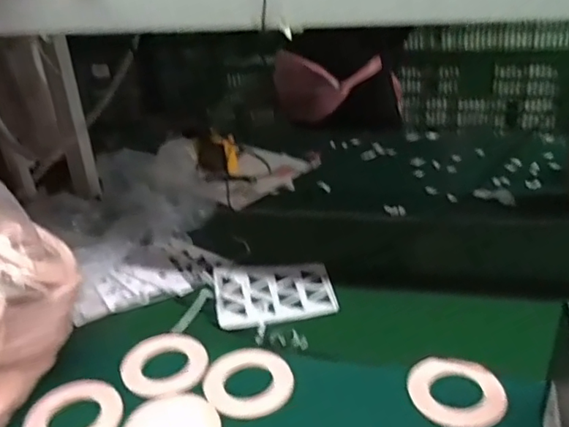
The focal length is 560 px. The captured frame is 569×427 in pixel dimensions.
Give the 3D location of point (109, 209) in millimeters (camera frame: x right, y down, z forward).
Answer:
(-325, -7, 1039)

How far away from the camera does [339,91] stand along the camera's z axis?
4.605 ft

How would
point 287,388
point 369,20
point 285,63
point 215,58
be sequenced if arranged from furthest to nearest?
point 215,58 > point 285,63 > point 287,388 > point 369,20

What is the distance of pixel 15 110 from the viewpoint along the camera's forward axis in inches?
42.86

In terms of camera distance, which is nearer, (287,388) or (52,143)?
(287,388)

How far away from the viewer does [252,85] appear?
2.045 meters

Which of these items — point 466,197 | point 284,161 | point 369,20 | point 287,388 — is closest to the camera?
point 369,20

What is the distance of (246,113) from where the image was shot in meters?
2.083

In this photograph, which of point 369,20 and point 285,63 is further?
point 285,63

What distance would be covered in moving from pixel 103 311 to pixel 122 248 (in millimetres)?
118

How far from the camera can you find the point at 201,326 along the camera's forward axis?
0.773 metres

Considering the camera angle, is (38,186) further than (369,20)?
Yes

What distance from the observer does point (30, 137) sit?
111.4 cm

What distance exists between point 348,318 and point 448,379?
0.696 ft

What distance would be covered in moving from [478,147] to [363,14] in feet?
2.792

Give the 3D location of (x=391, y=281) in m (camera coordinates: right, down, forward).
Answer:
(0.232, 0.148, 1.215)

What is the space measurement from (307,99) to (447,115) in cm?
79.4

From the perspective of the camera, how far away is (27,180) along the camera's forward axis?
130.3 cm

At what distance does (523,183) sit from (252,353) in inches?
26.73

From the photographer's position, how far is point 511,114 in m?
1.943

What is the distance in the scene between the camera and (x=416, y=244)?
3.786 feet

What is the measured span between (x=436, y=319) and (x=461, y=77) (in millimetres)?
1357

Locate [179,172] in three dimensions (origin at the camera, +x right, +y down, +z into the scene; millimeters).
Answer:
(-201, -78, 1072)
